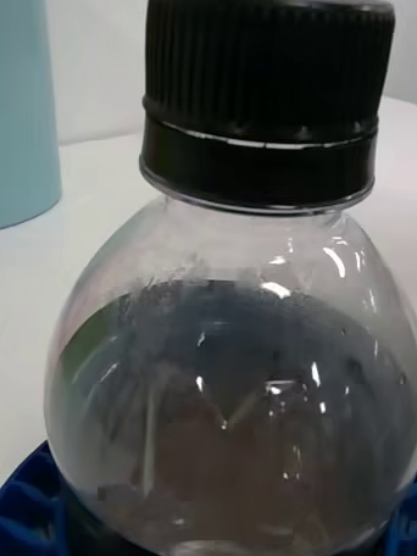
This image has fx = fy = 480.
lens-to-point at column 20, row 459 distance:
0.208 metres
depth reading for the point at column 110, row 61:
0.537 metres
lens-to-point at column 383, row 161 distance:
0.561 metres
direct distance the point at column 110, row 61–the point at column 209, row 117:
0.519 metres
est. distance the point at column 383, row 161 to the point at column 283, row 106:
0.536 metres
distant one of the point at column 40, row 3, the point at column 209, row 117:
The point at column 40, row 3
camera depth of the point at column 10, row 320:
0.288 metres
